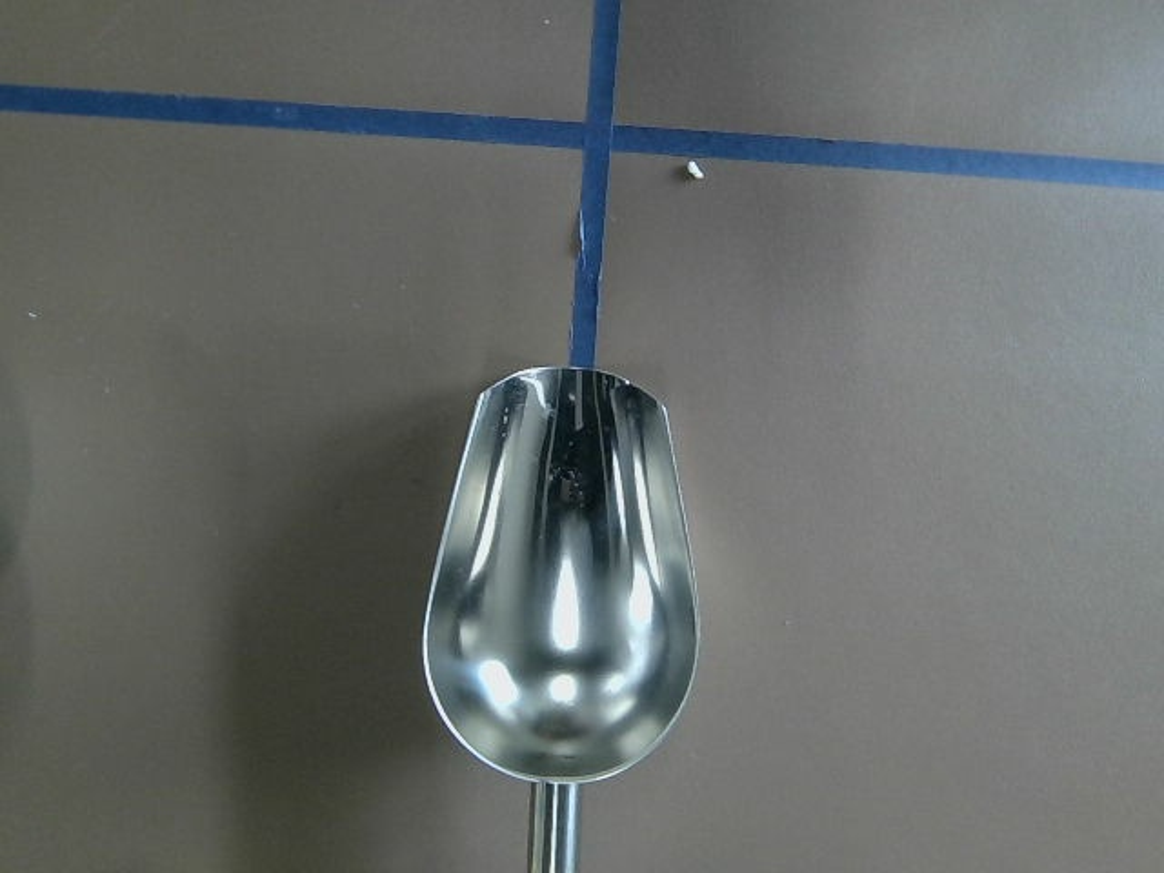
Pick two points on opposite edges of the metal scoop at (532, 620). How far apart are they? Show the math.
Physical span: about 9.9 cm
Edges: (426, 620), (697, 620)
Apparent span = 697 - 426 = 271 px
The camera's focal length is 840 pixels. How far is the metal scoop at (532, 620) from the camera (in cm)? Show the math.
Distance from the camera = focal length * physical span / apparent span = 840 * 9.9 / 271 = 30.7 cm
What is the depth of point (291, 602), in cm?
33.2
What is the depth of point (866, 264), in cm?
32.5
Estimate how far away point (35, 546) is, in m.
0.331
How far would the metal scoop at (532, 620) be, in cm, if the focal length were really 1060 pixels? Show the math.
Distance from the camera = focal length * physical span / apparent span = 1060 * 9.9 / 271 = 38.7 cm
